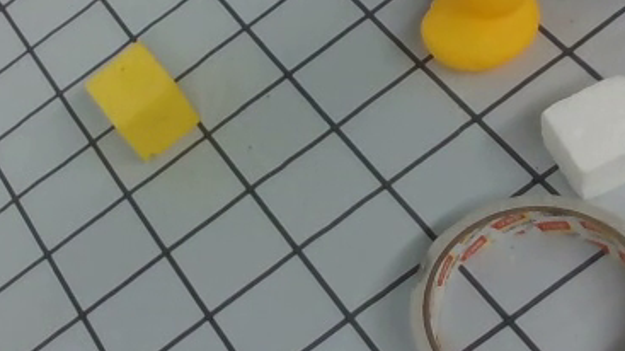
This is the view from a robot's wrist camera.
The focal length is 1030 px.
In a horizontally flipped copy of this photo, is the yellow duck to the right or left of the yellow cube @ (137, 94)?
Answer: Left
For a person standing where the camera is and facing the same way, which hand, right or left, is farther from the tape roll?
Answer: Left
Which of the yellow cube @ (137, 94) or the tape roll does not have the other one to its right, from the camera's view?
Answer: The tape roll
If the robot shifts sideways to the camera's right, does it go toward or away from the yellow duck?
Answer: Toward
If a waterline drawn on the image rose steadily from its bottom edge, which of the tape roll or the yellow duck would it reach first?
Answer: The tape roll
